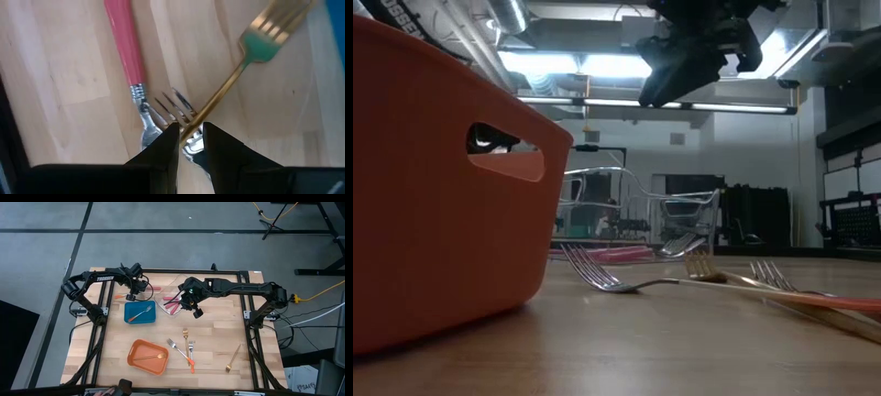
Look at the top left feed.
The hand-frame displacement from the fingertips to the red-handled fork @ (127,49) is 0.044 meters to the left, 0.046 meters up and 0.033 meters forward.
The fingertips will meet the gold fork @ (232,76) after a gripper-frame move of 0.030 meters to the right, 0.029 meters up and 0.022 meters forward.
